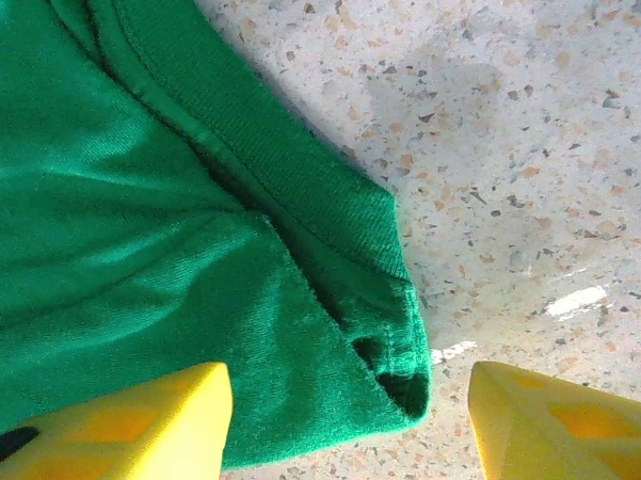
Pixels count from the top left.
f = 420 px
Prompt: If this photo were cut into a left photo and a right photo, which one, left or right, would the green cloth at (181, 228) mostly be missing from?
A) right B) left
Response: A

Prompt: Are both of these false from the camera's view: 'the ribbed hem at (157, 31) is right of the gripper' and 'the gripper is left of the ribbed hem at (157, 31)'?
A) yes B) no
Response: A

